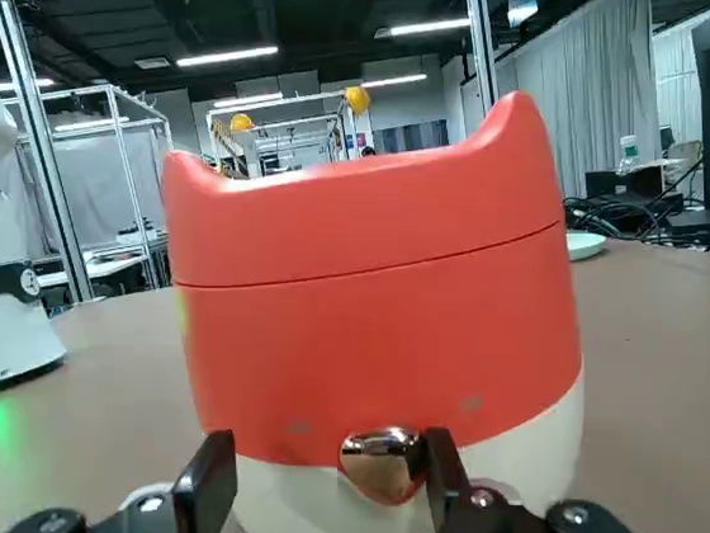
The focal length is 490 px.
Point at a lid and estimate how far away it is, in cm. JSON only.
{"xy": [372, 210], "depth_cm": 14.3}
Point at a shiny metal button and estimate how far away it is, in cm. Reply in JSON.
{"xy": [382, 460], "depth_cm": 15.1}
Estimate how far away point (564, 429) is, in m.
0.178
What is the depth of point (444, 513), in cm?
11.2
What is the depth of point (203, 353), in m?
0.174
